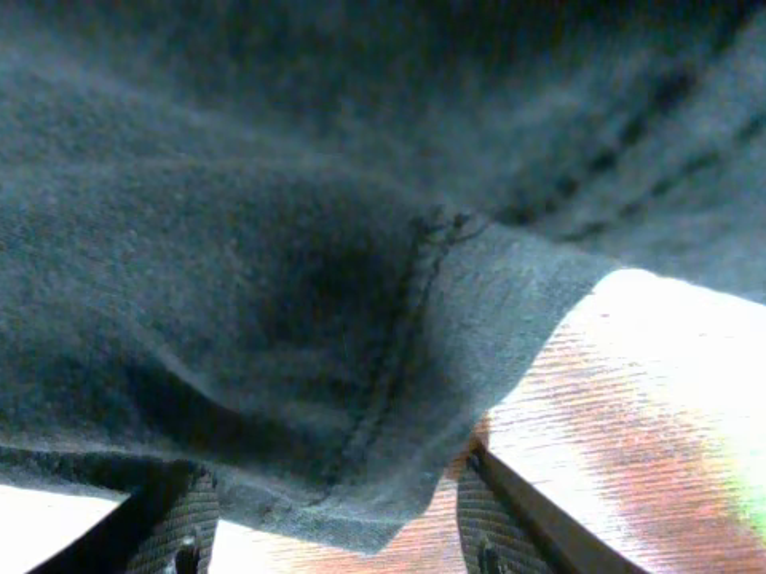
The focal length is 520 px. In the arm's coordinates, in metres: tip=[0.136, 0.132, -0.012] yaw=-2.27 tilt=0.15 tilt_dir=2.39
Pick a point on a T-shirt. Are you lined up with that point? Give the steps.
T-shirt: at (233, 224)
Spot straight below the gripper: (335, 474)
Error right in the picture ≈ -0.013 m
Error up in the picture ≈ 0.051 m
Picture right, in the arm's axes = (cos(yaw), sin(yaw)) = (cos(-2.27), sin(-2.27)) = (-0.644, -0.765)
Picture up, in the arm's axes = (-sin(yaw), cos(yaw)) = (0.765, -0.644)
Move = error right × picture right + error up × picture up = -0.013 × (-0.644, -0.765) + 0.051 × (0.765, -0.644) = (0.047, -0.023) m
Goal = tip + move = (0.136, 0.132) + (0.047, -0.023) = (0.183, 0.109) m
Distance to move = √(0.047² + (-0.023)²) = 0.052 m
Lined up (within 0.02 m)? 0.052 ≥ 0.02, so no
